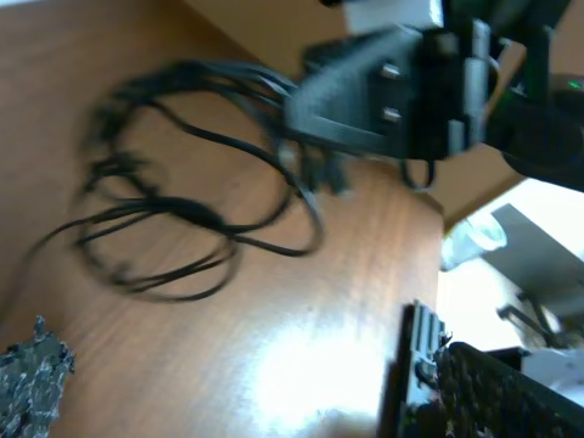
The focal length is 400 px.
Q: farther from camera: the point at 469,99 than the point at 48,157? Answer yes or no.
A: no
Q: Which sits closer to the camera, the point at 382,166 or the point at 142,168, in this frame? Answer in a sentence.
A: Of the point at 142,168 and the point at 382,166, the one nearer the lens is the point at 142,168.
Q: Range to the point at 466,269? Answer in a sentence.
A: The depth of the point at 466,269 is 100.6 inches.
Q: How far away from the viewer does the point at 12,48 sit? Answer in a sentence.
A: The point at 12,48 appears at a camera distance of 19.2 inches.
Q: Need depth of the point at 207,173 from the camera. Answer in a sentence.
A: The depth at the point at 207,173 is 21.7 inches.
